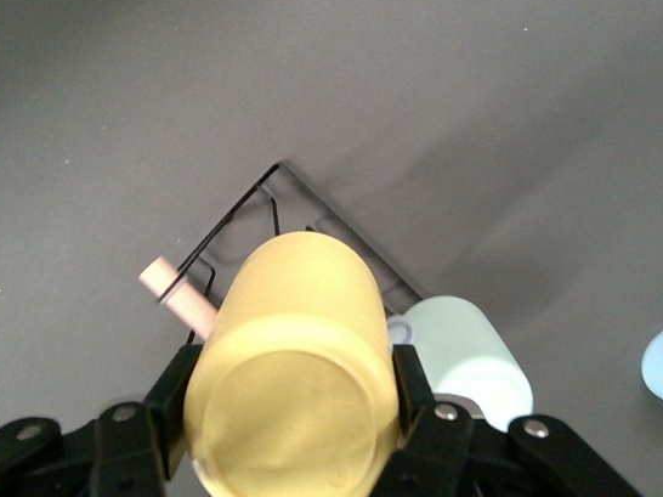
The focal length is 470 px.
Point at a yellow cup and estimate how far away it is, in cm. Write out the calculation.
Pixel: (289, 405)
Endpoints: (197, 364), (391, 364)
Size in pixels = 391 − 197 = 194 px
Actual size ≈ 5.5 cm
Depth = focal length × actual size ÷ size in pixels = 470 × 5.5 ÷ 194 = 13.3 cm
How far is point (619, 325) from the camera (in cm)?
42.5
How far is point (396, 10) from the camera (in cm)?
37.6
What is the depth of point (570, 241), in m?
0.411
